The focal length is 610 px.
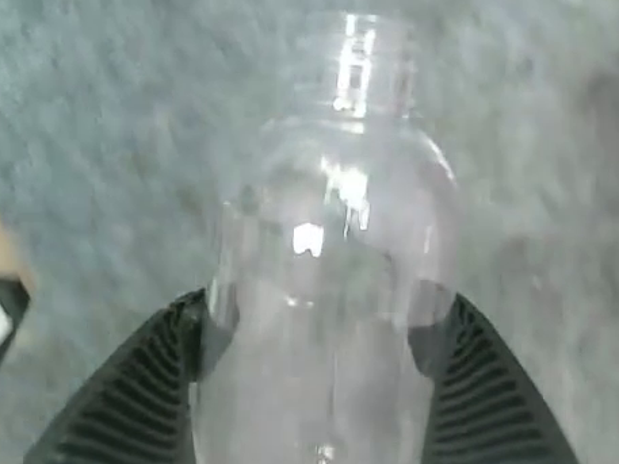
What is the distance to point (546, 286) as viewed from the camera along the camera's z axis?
0.18 m

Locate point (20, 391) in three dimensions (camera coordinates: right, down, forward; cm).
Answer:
(-9.3, 5.1, 20.3)

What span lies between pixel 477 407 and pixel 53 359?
0.15 m

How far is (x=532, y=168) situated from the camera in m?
0.17

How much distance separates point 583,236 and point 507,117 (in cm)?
4.3

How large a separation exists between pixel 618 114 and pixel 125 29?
13.8 centimetres

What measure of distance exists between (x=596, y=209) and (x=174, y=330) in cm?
12.9

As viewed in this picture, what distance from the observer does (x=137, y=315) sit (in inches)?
7.62

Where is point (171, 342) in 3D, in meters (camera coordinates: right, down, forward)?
(-0.024, 0.020, 0.110)

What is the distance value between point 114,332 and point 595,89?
16.0cm

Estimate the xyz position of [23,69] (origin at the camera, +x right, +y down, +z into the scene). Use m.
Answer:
(-0.077, -0.044, 0.166)

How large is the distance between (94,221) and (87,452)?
109 millimetres

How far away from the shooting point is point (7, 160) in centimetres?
17.6

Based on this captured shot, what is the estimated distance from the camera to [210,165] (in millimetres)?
176

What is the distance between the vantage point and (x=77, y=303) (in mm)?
192

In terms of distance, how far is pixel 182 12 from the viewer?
0.532ft

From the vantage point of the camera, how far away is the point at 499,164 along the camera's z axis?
0.17 metres

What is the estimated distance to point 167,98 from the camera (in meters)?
0.17
